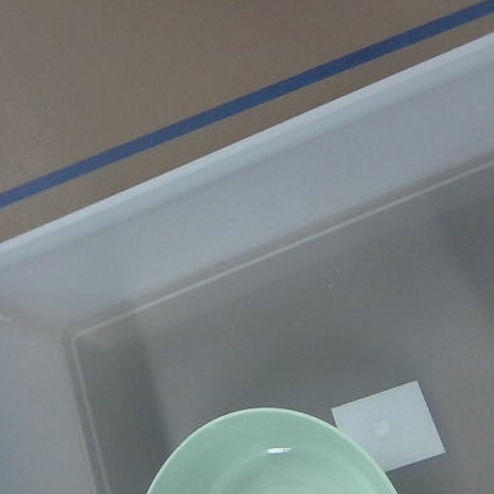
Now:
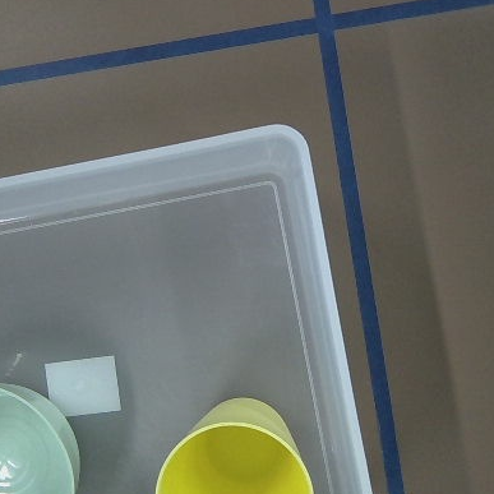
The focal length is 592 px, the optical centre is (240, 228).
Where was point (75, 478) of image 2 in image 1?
out of view
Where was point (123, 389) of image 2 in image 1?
[440, 424]
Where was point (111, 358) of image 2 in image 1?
[414, 384]
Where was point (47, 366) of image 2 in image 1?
[335, 411]
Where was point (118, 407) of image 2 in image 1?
[440, 449]
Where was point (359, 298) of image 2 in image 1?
out of view
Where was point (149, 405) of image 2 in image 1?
[482, 437]
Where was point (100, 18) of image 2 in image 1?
[312, 35]
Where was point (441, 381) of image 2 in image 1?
out of view
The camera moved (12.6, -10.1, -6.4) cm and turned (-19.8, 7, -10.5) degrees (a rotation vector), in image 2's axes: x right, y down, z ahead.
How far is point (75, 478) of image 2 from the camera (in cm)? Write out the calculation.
Same point in image 1: out of view, so can't triangulate
Depth by eye ≈ 35.3 cm
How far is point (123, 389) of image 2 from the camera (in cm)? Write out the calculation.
Same point in image 1: (440, 424)
Lens distortion: small
Corrected for the turn = (440, 424) rotated by (19.8, -7, 10.5) degrees = (336, 235)
Shift in x = 336 − 123 = 213 px
Pixels from centre = 336 − 240 = 96 px
Depth = (focal length × move right − pixels from centre × move ahead) / shift = (592 × 12.6 − 96 × (-6.4)) / 213 = (7459.2 − (-614.4)) / 213 = 8073.6 / 213 = 37.9 cm
